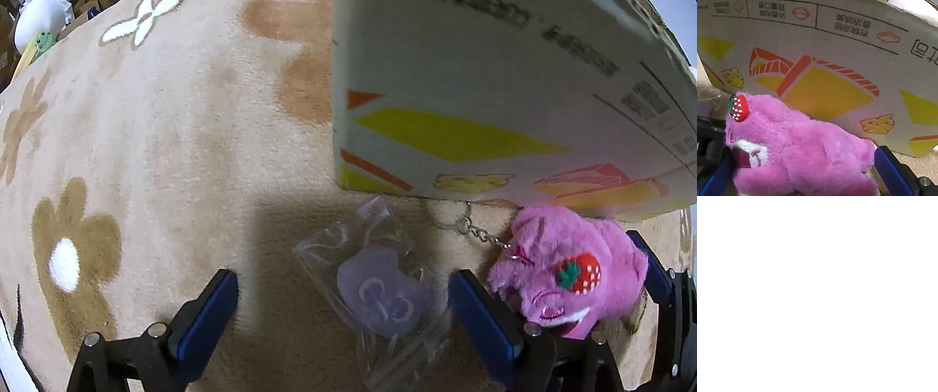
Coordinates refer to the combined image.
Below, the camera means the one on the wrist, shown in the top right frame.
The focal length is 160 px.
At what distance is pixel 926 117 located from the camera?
89 mm

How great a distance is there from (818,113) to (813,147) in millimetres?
42

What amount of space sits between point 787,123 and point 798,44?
4.5 cm

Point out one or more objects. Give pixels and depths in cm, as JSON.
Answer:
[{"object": "printed cardboard box", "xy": [834, 63], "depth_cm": 8.6}, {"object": "cream round plush", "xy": [920, 7], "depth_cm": 5.9}, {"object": "pink plush bear", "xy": [802, 152], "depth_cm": 8.4}]

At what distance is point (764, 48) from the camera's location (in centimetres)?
9.4

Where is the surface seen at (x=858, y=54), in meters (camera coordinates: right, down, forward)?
(0.021, -0.021, 0.077)

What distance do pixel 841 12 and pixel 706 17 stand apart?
0.095 meters

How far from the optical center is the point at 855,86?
0.093m

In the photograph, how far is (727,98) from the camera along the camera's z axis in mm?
149

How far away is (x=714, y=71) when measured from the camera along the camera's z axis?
0.134 m

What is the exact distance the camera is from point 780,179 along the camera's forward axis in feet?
0.266

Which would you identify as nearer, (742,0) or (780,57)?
(742,0)

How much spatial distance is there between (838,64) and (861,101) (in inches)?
1.16

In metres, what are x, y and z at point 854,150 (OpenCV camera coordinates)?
(0.021, 0.030, 0.088)

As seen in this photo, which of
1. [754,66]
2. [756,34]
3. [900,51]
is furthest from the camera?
[754,66]

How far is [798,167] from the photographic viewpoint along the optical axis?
80 mm

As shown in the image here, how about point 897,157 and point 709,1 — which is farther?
point 897,157

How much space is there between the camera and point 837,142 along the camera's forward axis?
0.085m
